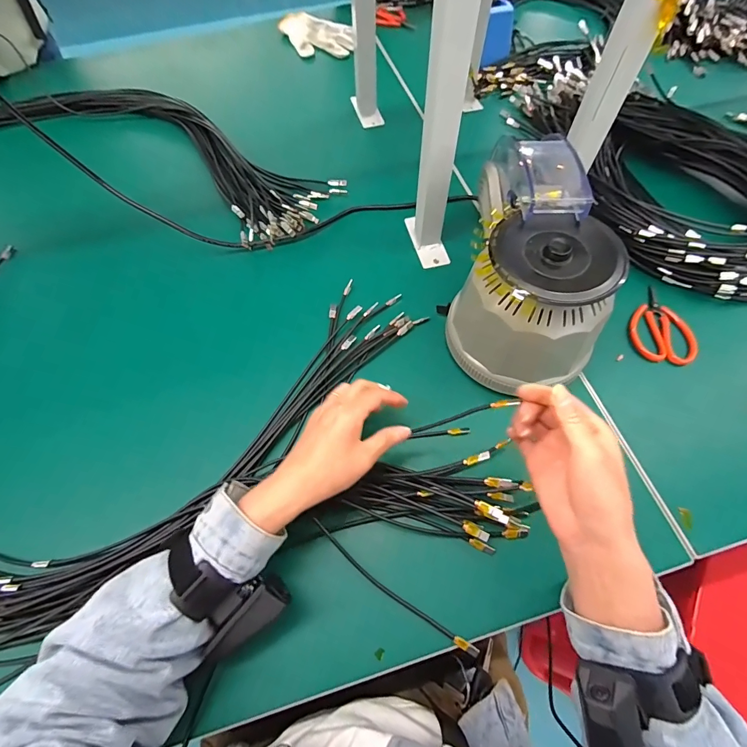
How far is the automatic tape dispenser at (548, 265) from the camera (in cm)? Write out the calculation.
Endpoints: (566, 141), (505, 395)
Actual size ≈ 27.3 cm
Size in pixels = √((566 - 505)² + (395 - 141)²) = 261 px
Focal length ≈ 390 px
Distance from the camera = focal length × actual size / size in pixels = 390 × 27.3 / 261 = 40.8 cm
